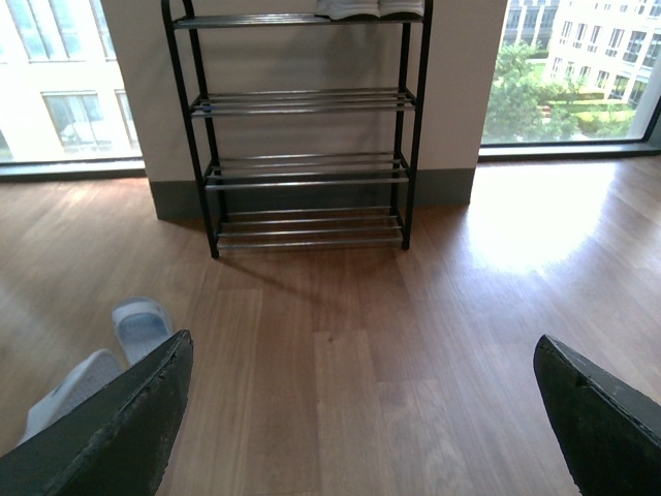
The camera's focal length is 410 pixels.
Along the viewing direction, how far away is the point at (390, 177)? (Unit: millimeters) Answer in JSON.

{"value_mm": 1199}

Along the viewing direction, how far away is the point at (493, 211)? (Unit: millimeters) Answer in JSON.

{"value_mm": 1249}

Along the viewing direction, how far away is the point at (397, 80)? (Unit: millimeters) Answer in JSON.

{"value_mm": 1041}

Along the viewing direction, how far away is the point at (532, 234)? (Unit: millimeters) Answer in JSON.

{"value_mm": 1134}

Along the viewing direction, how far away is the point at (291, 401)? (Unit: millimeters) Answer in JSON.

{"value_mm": 683}

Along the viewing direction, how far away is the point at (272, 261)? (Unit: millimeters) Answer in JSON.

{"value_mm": 1019}

